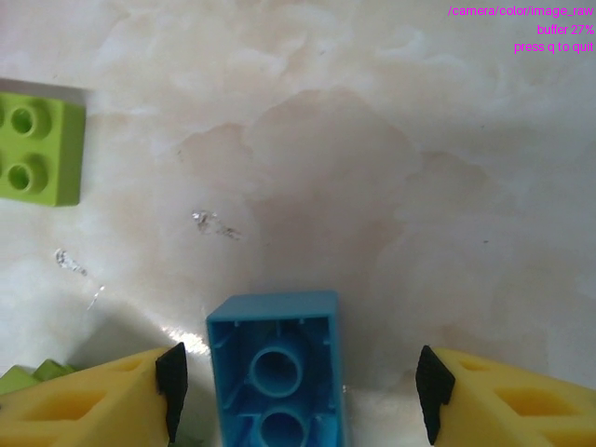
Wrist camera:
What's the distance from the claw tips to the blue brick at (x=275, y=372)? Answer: About 0.5 inches
